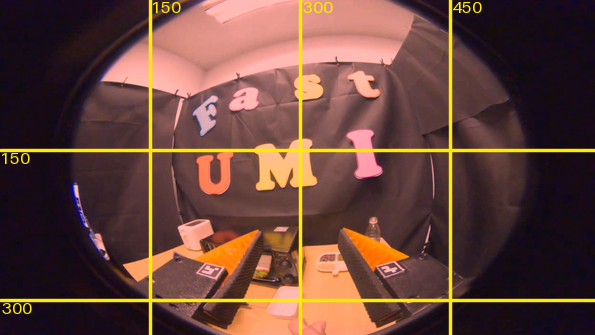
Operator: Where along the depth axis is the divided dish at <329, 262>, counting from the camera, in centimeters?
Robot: 50.0 centimetres
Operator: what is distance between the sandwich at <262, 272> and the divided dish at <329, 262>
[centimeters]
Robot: 27.4 centimetres
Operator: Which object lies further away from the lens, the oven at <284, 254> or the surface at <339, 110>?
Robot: the surface at <339, 110>
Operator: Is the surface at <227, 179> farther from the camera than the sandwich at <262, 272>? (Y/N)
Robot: Y
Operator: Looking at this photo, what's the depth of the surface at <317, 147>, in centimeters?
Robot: 88.1 centimetres
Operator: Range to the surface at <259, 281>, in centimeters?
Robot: 37.9 centimetres
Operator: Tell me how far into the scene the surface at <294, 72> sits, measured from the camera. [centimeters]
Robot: 97.2 centimetres
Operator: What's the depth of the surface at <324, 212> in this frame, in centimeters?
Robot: 81.6 centimetres
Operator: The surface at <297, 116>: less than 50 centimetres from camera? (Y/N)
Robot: N
